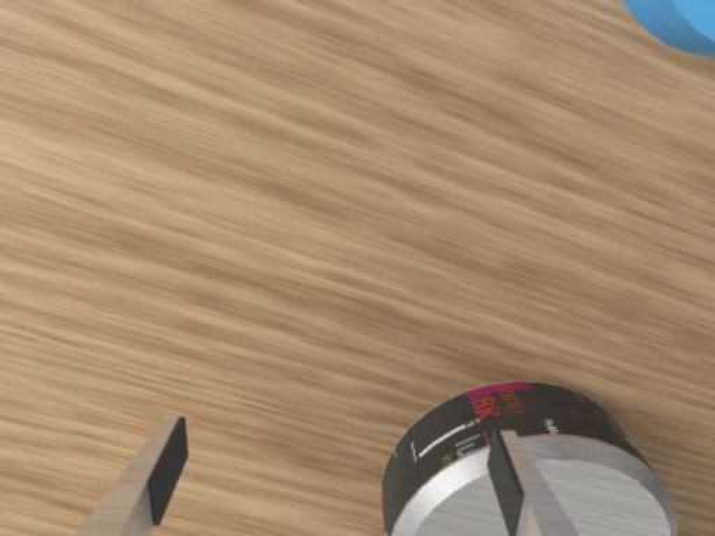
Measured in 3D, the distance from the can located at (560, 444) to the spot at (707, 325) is 0.067 m.
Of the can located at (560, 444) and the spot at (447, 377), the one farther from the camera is the spot at (447, 377).
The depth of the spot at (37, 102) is 0.137 m.
